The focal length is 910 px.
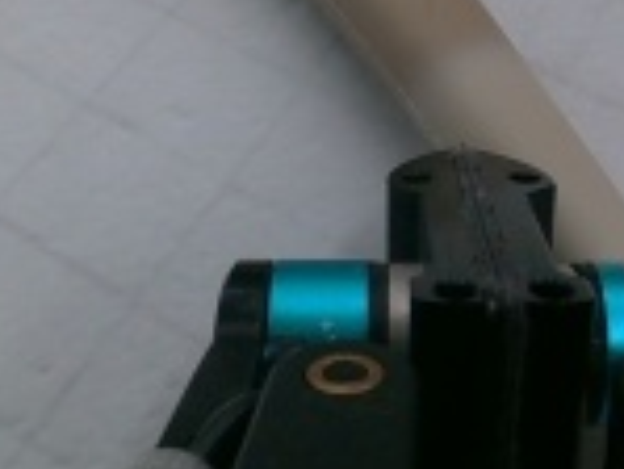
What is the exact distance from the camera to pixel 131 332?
113mm

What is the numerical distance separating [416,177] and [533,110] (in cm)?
2.4

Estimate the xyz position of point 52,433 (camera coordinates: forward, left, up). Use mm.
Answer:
(108, 29, -23)

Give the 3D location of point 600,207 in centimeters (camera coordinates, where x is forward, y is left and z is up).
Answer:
(10.1, -3.3, 0.3)

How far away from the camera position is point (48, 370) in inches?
4.37

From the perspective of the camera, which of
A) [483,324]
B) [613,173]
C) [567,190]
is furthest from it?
[613,173]

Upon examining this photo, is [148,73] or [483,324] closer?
[483,324]

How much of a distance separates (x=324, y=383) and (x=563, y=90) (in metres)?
0.078

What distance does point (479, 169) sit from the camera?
0.304 ft

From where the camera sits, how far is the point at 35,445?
107 mm

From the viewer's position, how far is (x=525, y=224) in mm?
82

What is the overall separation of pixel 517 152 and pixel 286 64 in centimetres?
4.3

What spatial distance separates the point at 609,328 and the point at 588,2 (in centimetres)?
7.9

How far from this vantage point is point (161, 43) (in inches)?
5.28

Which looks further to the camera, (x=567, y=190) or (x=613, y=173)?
(x=613, y=173)

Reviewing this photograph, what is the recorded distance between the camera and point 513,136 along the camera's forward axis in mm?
103

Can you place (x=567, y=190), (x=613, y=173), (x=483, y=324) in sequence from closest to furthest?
(x=483, y=324) → (x=567, y=190) → (x=613, y=173)

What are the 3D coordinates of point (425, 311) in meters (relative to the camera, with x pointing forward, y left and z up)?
(0.072, -0.009, -0.006)

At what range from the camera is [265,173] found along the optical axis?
0.405 feet

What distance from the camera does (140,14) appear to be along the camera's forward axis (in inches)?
5.38

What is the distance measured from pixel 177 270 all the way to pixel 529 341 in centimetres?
5.8

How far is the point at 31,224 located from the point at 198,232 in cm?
2.2
